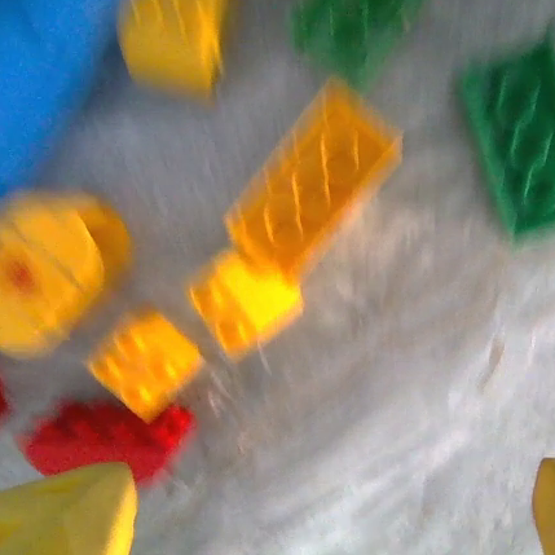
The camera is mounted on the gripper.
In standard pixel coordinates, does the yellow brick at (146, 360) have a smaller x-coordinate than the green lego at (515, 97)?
yes
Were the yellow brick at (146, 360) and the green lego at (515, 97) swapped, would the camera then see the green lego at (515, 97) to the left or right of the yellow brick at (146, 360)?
left
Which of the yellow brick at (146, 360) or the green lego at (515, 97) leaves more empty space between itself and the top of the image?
the yellow brick
